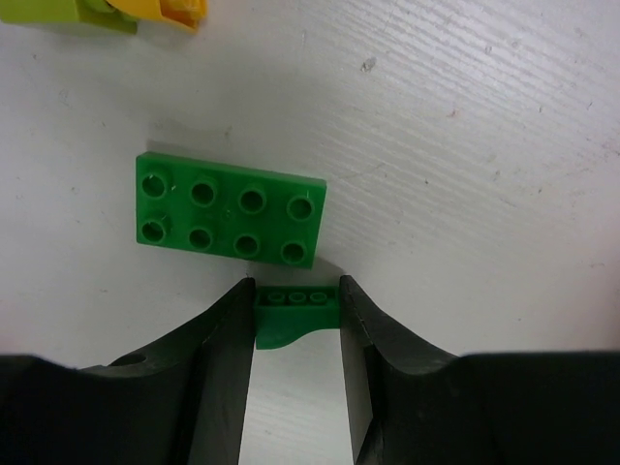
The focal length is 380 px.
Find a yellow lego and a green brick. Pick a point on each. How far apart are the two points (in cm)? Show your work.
Yellow lego: at (184, 14), depth: about 10.2 cm
Green brick: at (197, 205), depth: about 12.7 cm
Offset in the image plane: about 5.0 cm
Depth offset = 12.7 - 10.2 = 2.5 cm
Total distance = sqrt(offset in the image plane^2 + depth offset^2) = sqrt(5.0^2 + 2.5^2) = 5.6 cm
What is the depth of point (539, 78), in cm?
12.3
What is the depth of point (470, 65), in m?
0.121
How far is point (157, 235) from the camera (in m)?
0.131
